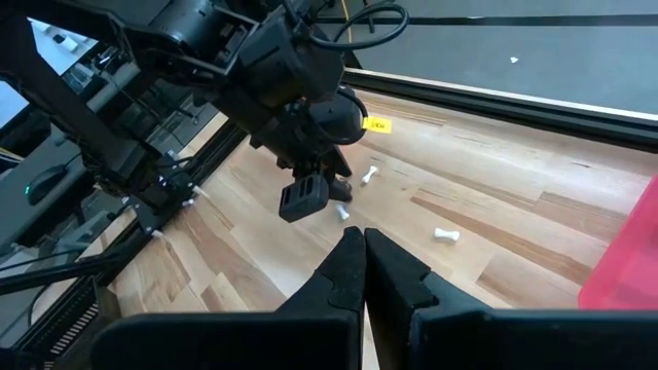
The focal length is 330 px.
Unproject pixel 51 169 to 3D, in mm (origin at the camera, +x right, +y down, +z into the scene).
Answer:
(-752, -42, 874)

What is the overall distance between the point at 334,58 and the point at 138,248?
0.536 m

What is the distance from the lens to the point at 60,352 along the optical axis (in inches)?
21.19

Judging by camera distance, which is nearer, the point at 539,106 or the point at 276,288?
the point at 539,106

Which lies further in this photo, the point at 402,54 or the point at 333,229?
the point at 402,54

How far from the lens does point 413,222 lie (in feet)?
1.216

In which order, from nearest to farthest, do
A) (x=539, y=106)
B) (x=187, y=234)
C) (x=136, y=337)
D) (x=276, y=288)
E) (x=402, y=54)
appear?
1. (x=136, y=337)
2. (x=539, y=106)
3. (x=276, y=288)
4. (x=187, y=234)
5. (x=402, y=54)

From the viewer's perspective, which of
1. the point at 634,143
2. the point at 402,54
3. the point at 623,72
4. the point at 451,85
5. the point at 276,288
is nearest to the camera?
the point at 634,143

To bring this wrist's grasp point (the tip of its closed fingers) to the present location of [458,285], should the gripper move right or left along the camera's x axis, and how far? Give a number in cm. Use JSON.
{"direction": "right", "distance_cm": 10.4}

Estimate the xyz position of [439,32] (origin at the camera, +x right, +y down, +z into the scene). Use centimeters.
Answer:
(63.8, -93.4, 202.9)

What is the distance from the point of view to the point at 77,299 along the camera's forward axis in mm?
572

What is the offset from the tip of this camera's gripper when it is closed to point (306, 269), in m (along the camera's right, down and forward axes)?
(-0.045, 0.085, 0.295)

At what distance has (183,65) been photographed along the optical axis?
0.270m

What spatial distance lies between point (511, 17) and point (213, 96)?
201.4 centimetres

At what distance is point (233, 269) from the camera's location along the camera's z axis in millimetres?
467

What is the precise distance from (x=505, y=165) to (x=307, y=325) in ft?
1.221

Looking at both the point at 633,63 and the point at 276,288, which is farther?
the point at 633,63

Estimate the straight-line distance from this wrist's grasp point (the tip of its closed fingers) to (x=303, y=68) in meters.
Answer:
0.190

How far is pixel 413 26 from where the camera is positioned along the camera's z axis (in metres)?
2.206

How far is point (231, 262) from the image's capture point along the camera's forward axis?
47.7cm

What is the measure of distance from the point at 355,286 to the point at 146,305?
0.564 m

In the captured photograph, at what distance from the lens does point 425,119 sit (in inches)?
17.82

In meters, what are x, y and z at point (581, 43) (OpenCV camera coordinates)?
(1.099, -0.631, 1.472)

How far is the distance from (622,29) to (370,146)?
1.623 m

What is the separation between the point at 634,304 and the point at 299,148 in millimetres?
307

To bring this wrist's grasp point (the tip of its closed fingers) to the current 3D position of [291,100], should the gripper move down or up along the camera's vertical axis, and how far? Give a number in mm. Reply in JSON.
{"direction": "up", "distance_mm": 93}

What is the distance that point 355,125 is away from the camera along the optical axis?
35.0cm
